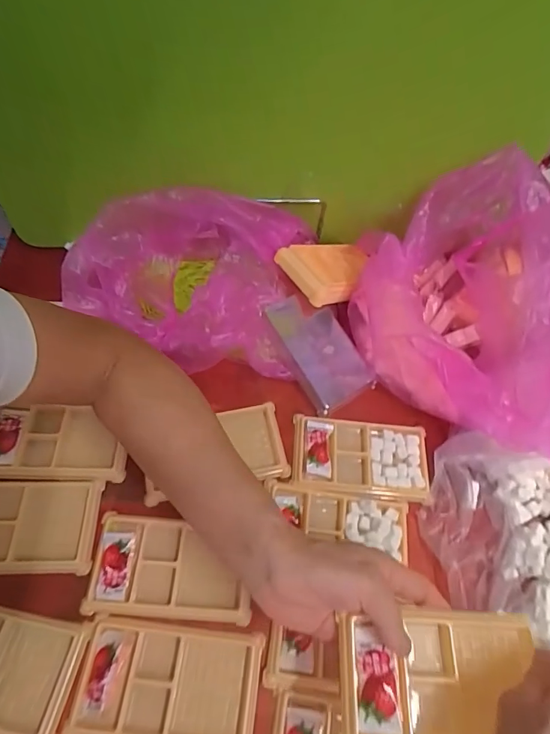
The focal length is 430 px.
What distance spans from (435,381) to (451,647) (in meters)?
0.244

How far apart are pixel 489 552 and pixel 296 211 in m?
0.416

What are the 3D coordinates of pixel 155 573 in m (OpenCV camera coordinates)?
(-0.101, 0.176, 0.370)

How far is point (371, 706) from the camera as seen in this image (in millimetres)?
269

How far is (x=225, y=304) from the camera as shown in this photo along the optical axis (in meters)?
0.455

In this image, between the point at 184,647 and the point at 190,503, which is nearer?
the point at 190,503

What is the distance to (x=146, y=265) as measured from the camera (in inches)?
19.93

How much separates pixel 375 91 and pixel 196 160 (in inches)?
8.23

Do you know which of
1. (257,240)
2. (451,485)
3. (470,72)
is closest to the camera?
(470,72)

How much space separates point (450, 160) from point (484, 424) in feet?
0.887

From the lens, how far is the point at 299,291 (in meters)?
0.491

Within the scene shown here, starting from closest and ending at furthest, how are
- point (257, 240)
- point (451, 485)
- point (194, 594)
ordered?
point (194, 594)
point (451, 485)
point (257, 240)

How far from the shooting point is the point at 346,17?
0.228 meters

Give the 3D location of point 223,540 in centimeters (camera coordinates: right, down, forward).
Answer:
(-3.5, 11.8, 29.6)

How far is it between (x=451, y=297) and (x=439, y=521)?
0.265 meters

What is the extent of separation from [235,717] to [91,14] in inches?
21.04

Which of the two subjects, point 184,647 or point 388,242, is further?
point 388,242

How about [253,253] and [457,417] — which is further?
[253,253]

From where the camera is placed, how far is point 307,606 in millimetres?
278

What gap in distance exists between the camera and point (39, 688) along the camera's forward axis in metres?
0.332

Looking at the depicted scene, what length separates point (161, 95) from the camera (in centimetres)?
38.7

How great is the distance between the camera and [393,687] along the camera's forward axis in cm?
27.5

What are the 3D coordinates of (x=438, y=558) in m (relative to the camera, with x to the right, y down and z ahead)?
(0.148, 0.174, 0.395)
